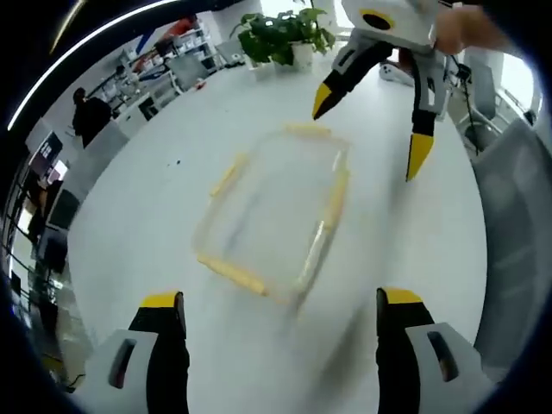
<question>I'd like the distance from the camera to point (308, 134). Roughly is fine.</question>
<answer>About 0.31m.</answer>
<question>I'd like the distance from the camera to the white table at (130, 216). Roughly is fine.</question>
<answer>About 0.29m.</answer>
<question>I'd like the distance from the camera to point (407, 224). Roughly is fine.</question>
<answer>About 0.18m.</answer>
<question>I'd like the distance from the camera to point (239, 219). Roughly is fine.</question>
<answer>About 0.23m.</answer>
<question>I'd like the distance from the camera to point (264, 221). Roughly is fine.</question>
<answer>About 0.23m.</answer>
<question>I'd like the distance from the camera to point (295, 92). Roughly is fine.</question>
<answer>About 0.43m.</answer>
